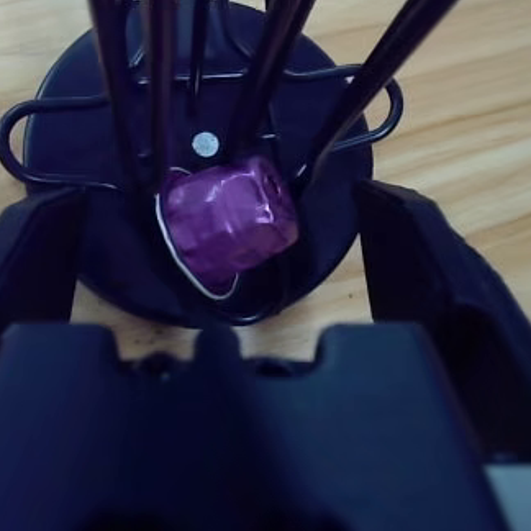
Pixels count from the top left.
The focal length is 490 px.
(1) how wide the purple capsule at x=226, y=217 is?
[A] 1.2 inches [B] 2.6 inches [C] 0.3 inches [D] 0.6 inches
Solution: A
